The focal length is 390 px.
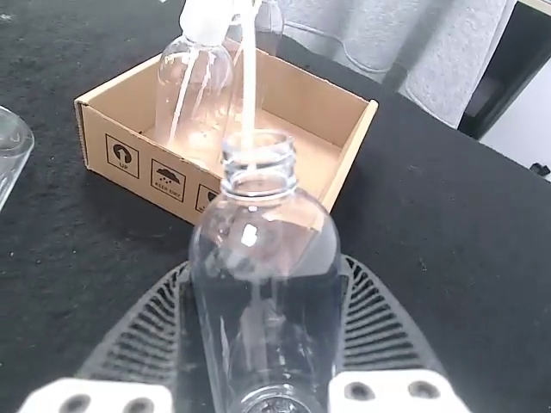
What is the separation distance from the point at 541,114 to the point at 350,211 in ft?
4.82

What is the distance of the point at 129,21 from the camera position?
37.8 centimetres

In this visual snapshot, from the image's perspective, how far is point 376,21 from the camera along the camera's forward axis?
0.55 metres

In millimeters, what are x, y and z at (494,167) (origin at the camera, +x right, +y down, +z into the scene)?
(209, -33, 367)

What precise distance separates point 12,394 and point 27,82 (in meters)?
0.22

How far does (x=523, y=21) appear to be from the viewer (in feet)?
3.92

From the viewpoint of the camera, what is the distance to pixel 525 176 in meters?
0.37

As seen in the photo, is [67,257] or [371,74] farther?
[371,74]

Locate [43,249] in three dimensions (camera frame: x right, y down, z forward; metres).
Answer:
(-0.121, 0.025, 0.209)

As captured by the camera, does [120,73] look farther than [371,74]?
No

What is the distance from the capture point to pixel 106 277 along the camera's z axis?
0.21 metres

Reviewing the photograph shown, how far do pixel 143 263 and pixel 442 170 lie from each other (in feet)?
0.86

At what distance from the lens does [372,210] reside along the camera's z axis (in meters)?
0.29

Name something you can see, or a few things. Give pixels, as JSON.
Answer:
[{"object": "uncapped bottle", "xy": [263, 240]}]

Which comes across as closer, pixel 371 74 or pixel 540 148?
pixel 371 74

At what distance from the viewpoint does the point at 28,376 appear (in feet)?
0.56

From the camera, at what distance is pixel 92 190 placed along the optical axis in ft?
0.79

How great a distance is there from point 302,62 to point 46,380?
353 mm
